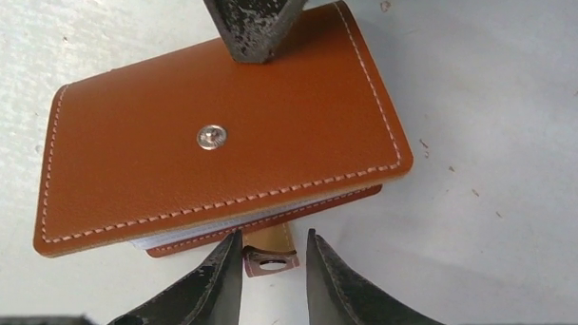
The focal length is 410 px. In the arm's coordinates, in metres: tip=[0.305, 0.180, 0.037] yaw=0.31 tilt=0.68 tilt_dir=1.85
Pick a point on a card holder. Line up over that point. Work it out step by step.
Card holder: at (157, 183)
Spot straight below the gripper: (271, 226)
Error right in the image ≈ -0.034 m
Error up in the image ≈ 0.027 m
Image right, in the arm's axes = (cos(yaw), sin(yaw)) = (cos(0.31), sin(0.31)) = (0.952, 0.305)
Image up, in the arm's axes = (-sin(yaw), cos(yaw)) = (-0.305, 0.952)
Move = error right · image right + error up · image up = -0.034 · (0.952, 0.305) + 0.027 · (-0.305, 0.952) = (-0.041, 0.015) m
Goal = tip + move = (0.305, 0.180) + (-0.041, 0.015) = (0.264, 0.195) m
Distance to move = √((-0.041)² + 0.015²) = 0.044 m
Lined up to begin with (within 0.02 m)? 0.044 ≥ 0.02, so no
